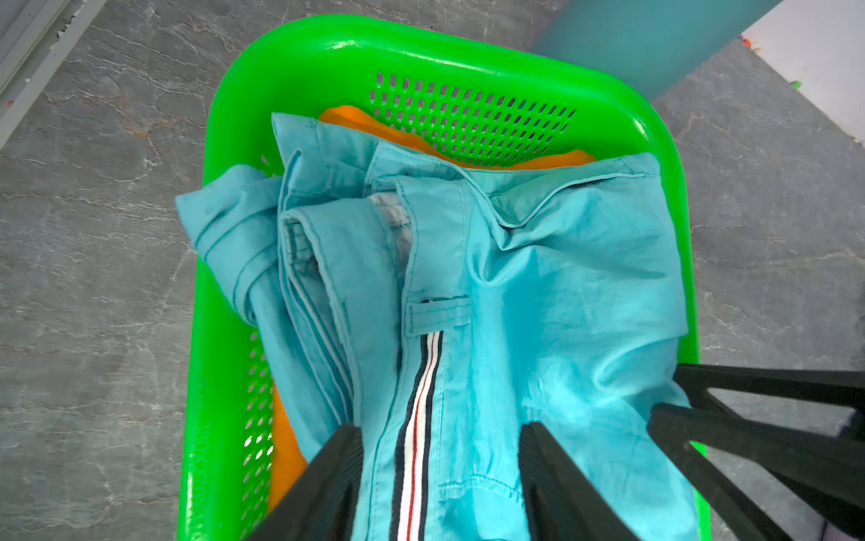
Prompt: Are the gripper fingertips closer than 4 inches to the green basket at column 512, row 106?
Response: No

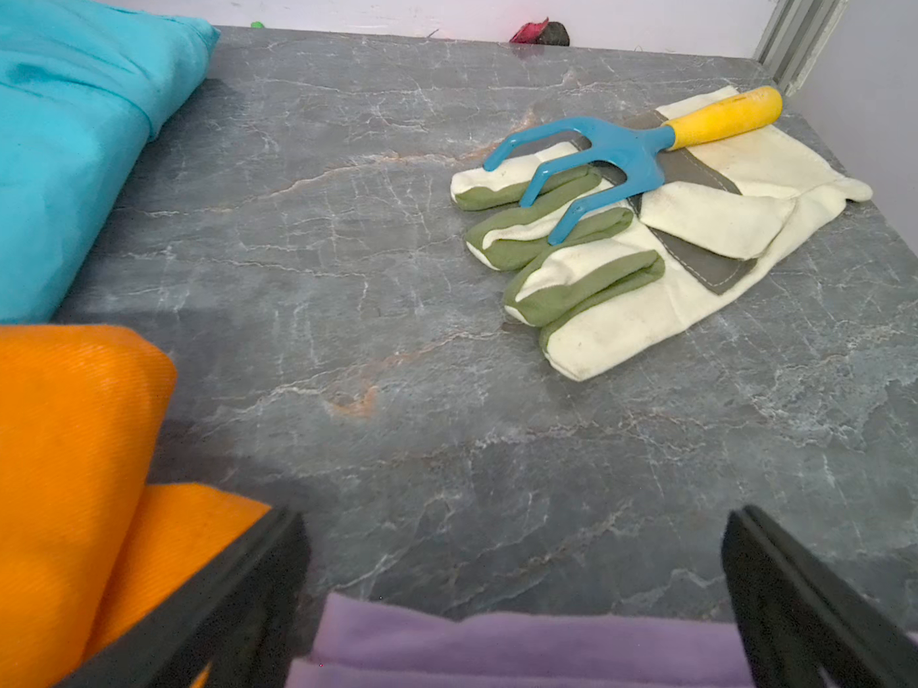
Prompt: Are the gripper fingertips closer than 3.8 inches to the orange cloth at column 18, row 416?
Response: No

